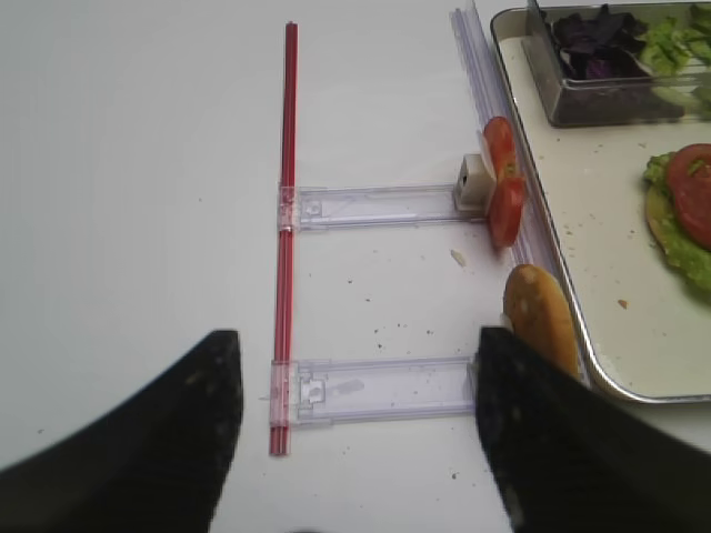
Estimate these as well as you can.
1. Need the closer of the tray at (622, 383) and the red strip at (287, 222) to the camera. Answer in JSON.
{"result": "tray"}
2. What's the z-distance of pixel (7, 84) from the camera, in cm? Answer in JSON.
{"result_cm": 49.0}
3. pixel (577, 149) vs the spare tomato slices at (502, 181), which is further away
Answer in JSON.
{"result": "pixel (577, 149)"}
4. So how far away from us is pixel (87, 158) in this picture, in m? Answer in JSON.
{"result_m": 0.440}
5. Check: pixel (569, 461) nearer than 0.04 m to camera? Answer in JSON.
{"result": false}
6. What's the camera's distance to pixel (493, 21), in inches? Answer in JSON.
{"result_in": 19.7}
